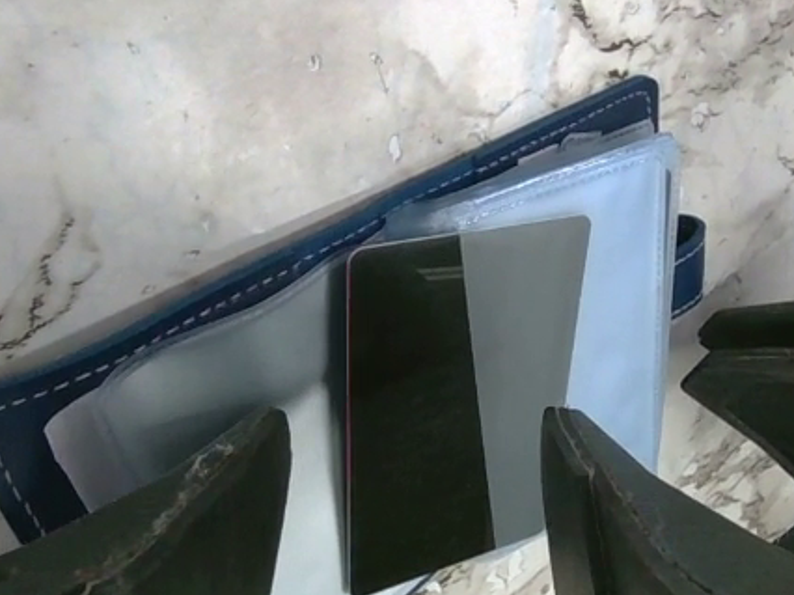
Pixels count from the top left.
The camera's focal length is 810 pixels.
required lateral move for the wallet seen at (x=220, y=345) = left
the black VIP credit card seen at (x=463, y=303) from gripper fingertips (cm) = 3
